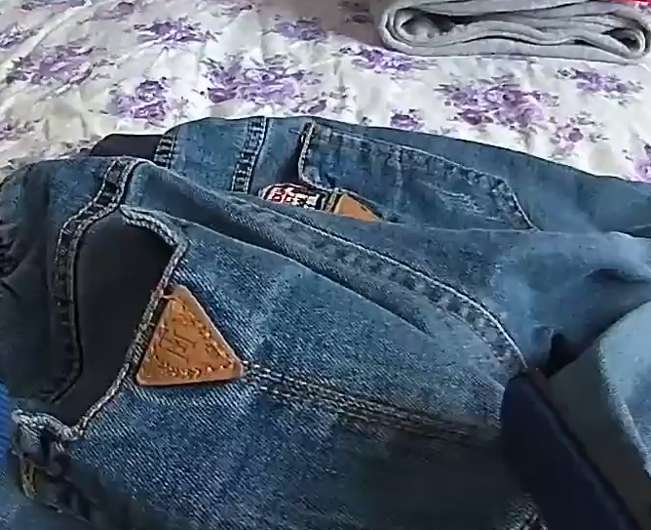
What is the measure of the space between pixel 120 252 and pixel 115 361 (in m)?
0.033

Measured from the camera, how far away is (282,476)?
12.1 centimetres

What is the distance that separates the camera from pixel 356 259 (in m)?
0.170

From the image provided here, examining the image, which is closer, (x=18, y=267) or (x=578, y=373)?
(x=578, y=373)

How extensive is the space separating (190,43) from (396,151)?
0.690ft

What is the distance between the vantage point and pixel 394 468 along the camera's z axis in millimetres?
123

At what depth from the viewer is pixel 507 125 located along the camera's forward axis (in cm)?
35.8

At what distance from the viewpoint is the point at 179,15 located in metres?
0.444

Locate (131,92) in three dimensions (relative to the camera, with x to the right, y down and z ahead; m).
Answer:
(-0.123, -0.110, 0.357)

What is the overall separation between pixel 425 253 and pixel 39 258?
0.120m

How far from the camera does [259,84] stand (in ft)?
1.272

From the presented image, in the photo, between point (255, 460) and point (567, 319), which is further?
point (567, 319)

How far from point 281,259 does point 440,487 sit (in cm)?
6.7

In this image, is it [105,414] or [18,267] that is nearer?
[105,414]

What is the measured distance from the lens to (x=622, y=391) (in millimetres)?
150

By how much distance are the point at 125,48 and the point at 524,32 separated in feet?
1.010

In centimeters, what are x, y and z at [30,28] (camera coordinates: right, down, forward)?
(-25.4, -20.4, 44.7)

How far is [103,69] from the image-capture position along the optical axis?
37.3 cm

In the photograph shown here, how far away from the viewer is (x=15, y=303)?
0.578 feet

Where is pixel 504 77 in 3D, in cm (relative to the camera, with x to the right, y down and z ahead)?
(13.1, -13.1, 40.3)

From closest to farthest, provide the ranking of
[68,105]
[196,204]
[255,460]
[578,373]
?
[255,460]
[578,373]
[196,204]
[68,105]

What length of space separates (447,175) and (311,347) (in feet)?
0.566

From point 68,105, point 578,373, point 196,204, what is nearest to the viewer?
point 578,373
